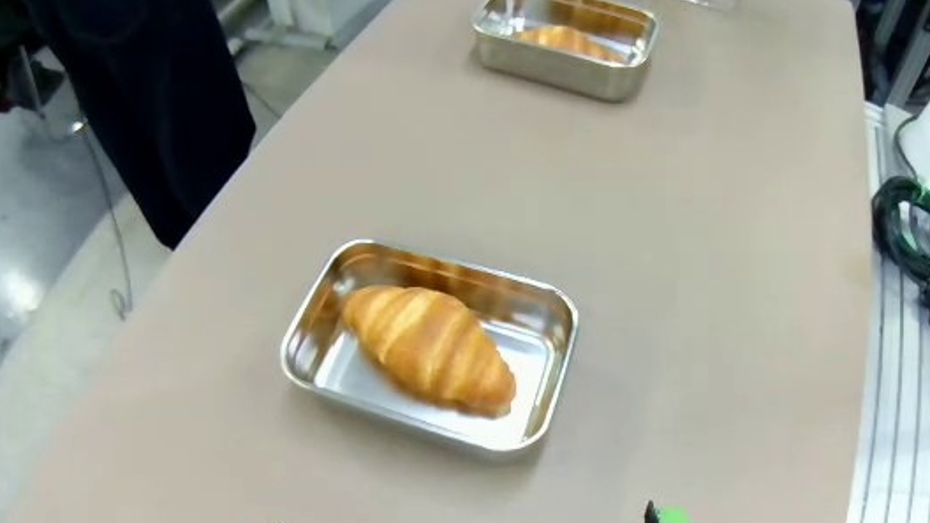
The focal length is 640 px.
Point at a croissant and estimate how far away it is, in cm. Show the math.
Pixel: (416, 331)
Endpoints: (374, 287), (501, 414)
Apparent size = sqrt((501 - 374)**2 + (414 - 287)**2) = 180 px
Real size ~ 13.0 cm
Distance = focal length * real size / apparent size = 640 * 13.0 / 180 = 46.2 cm
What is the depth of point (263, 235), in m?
0.539
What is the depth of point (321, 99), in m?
0.626
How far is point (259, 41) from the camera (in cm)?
212.7
